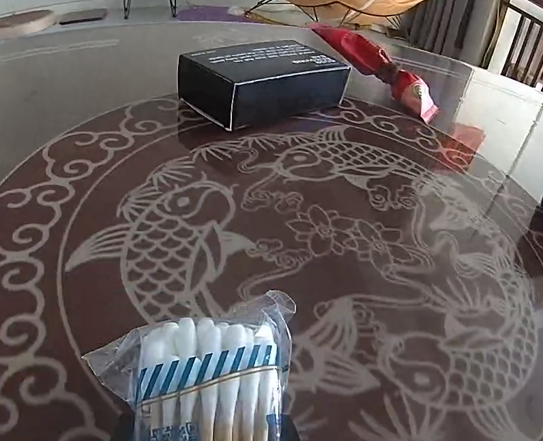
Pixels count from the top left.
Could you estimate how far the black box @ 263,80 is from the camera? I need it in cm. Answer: It's about 24.7 centimeters away.
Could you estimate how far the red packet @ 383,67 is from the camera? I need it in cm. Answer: It's about 33.5 centimeters away.
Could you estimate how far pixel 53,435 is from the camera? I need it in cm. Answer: It's about 11.0 centimeters away.
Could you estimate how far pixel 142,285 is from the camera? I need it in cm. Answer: It's about 16.2 centimeters away.
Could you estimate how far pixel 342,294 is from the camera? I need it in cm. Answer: It's about 17.7 centimeters away.
